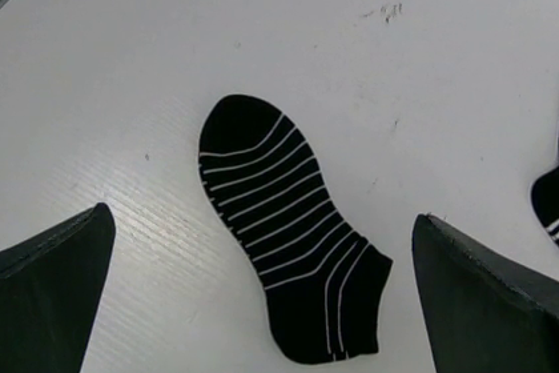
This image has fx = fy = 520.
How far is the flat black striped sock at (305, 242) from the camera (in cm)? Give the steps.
Physical size ≈ 20.7 cm
Opposite edges: (236, 94), (358, 355)
Apparent size = √((358 − 236)² + (355 − 94)²) = 288 px
Distance = focal length × physical size / apparent size = 520 × 20.7 / 288 = 37.4 cm
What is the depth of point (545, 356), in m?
0.074
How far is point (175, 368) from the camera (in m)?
0.338
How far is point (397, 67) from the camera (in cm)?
43.8
